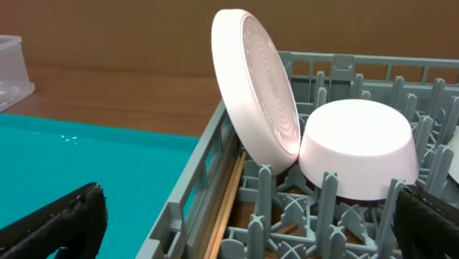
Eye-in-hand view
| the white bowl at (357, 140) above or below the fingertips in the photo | above |
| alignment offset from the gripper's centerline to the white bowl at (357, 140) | right by 9.7 cm, down by 8.5 cm |
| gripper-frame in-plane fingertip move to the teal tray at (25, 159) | left by 29.9 cm, down by 17.9 cm |
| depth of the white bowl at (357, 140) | 27.4 cm |
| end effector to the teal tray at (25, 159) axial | 25.2 cm |
